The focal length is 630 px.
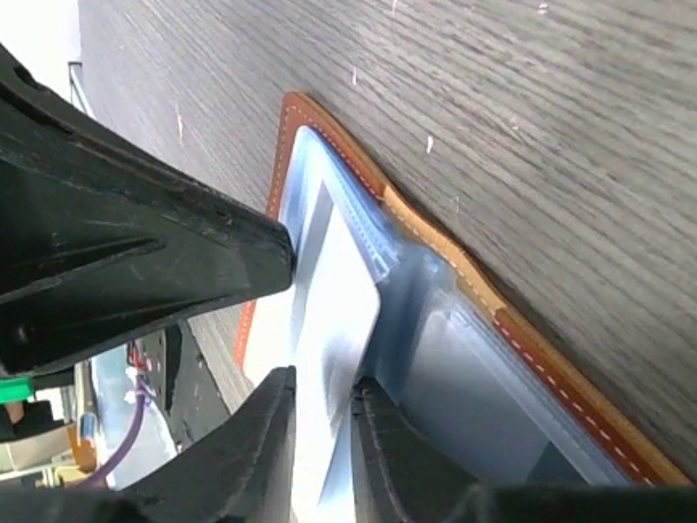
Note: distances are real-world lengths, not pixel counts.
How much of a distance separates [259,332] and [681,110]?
6.33 inches

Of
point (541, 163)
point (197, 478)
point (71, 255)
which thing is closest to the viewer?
point (197, 478)

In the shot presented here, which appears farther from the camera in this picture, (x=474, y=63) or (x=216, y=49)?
(x=216, y=49)

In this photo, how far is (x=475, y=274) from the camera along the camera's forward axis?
11.9 cm

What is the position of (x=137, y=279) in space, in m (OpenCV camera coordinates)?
(-0.055, 0.005, 0.163)

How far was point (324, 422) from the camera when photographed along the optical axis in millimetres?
154

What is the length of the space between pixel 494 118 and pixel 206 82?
0.171 m

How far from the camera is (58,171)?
0.138 metres

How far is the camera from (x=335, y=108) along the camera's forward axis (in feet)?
0.541

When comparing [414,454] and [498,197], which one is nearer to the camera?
[414,454]

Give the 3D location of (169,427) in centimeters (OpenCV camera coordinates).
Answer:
(-11.6, 10.7, 39.8)

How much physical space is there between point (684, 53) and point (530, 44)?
0.028m

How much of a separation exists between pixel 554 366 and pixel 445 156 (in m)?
0.047

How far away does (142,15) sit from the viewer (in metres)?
0.337

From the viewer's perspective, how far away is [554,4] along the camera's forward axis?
0.327 feet

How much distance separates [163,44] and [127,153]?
0.171 metres

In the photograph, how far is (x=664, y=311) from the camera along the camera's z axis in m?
0.088

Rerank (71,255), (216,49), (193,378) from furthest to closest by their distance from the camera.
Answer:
(193,378) > (216,49) > (71,255)

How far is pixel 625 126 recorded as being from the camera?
0.297 feet

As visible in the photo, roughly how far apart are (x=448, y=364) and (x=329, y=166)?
0.198ft

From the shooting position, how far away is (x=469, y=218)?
0.122 meters

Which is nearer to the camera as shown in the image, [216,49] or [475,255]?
[475,255]

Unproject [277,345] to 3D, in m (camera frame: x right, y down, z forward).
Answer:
(-0.022, 0.026, 0.195)
